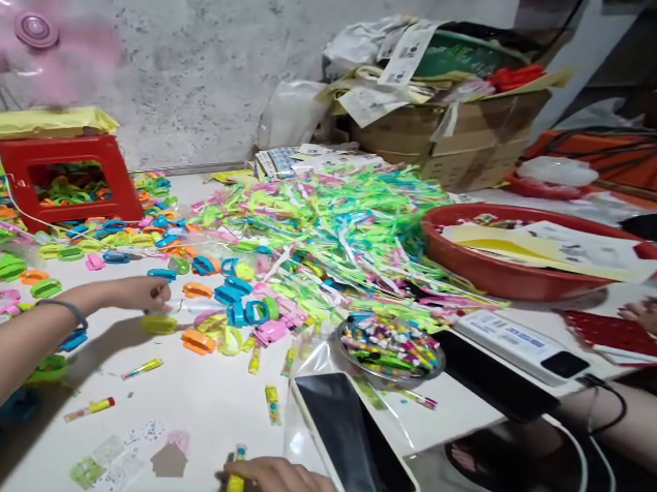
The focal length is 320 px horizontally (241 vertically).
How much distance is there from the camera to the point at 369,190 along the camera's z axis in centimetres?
90.8

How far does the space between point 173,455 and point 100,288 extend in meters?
0.266

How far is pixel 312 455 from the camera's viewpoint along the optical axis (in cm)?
36.3

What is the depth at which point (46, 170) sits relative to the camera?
28.66 inches

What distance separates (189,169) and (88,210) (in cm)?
61.7

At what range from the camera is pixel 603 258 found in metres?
0.751

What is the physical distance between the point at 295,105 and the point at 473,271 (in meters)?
0.833

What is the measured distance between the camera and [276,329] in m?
0.515

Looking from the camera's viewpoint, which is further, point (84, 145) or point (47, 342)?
point (84, 145)

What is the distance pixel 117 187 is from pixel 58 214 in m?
0.172

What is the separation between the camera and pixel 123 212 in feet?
2.333

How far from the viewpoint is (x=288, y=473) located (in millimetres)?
272

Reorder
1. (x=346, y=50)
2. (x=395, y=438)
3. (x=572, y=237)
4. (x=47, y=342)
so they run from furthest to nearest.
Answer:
(x=346, y=50), (x=572, y=237), (x=395, y=438), (x=47, y=342)

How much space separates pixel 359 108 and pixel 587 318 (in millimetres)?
815

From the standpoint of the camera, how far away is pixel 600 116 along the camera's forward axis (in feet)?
6.808

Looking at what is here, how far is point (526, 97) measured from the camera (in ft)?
3.660

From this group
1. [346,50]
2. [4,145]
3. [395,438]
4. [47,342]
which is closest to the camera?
[47,342]

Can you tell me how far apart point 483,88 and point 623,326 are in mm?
758

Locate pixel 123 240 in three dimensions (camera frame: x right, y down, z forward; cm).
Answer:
(-46.0, -2.3, 63.6)

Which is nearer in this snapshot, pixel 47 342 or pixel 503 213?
pixel 47 342

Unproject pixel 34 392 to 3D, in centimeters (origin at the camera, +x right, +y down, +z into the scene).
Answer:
(-36.6, 25.6, 30.2)

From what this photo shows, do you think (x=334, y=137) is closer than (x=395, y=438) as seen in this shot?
No

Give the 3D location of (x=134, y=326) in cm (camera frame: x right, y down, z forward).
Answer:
(-30.8, 17.8, 45.1)
